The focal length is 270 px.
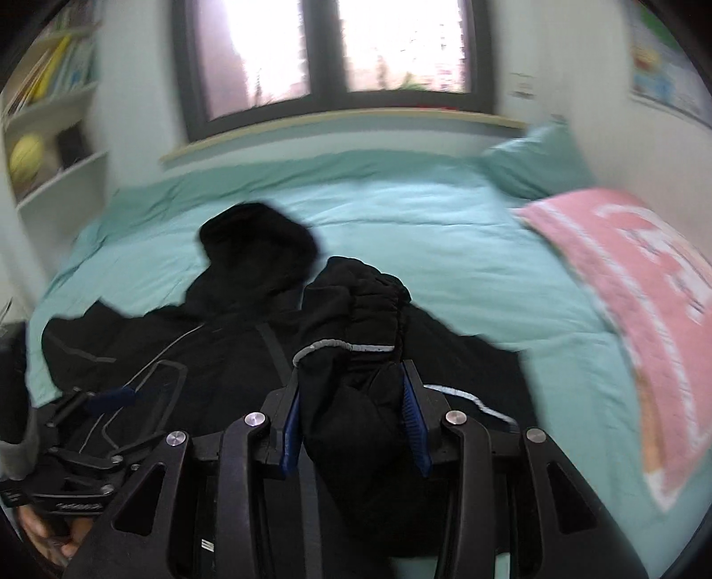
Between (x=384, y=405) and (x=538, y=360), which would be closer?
(x=384, y=405)

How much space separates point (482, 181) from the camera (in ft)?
2.343

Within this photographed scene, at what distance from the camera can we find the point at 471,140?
775 mm

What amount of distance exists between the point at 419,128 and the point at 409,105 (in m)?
0.151

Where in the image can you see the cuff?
[356,320]

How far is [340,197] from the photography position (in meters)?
0.718

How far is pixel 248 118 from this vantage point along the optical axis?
0.866 metres

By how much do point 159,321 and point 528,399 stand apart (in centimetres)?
59.1

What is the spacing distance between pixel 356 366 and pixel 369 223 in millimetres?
546

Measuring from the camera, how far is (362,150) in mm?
809

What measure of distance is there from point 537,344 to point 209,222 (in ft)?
2.055

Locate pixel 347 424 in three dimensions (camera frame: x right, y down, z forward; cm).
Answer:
(-0.3, 4.5, 8.9)

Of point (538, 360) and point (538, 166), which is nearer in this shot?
point (538, 360)

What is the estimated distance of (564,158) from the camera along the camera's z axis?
535mm

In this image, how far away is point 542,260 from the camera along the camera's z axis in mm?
472

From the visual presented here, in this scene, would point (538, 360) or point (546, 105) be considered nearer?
point (538, 360)

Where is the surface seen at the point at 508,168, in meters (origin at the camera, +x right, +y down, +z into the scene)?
(0.442, -0.367, 0.647)

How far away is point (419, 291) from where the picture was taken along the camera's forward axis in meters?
0.434
